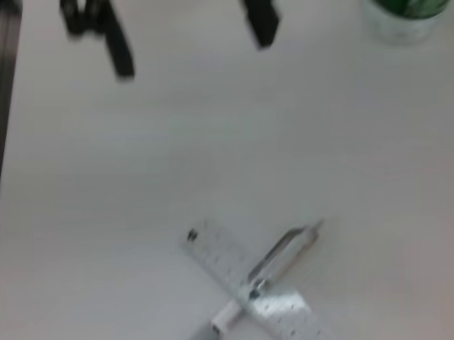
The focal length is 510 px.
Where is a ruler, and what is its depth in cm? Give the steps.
Pixel: (281, 310)
Opposite edges: (274, 338), (307, 305)
Span in the image = √((307 − 274)² + (338 − 305)²) = 47 px
Physical span ≈ 2.8 cm
Distance = focal length × physical span / span in the image = 510 × 2.8 / 47 = 30.4 cm
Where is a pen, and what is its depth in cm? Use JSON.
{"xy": [298, 239], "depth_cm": 31.0}
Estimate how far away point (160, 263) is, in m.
0.306
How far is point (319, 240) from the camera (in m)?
0.315
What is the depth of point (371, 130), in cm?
34.7
